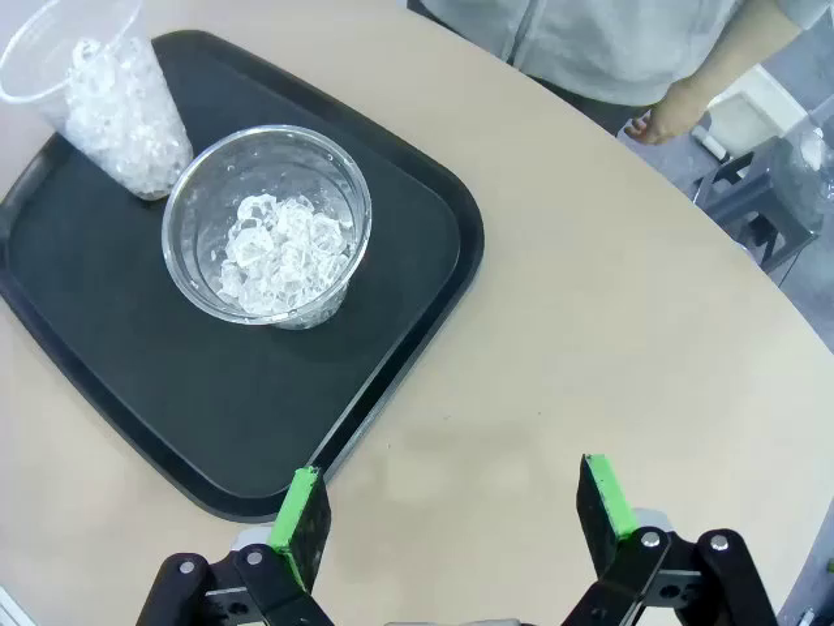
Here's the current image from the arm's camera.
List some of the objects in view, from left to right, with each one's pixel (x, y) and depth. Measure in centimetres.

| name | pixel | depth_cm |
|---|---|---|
| clear plastic cup | [90, 68] | 14.8 |
| clear plastic crystal | [121, 114] | 19.3 |
| black tray | [227, 412] | 27.0 |
| clear plastic cup | [283, 162] | 20.6 |
| clear plastic crystal | [284, 254] | 23.0 |
| gray plastic stool | [740, 194] | 110.8 |

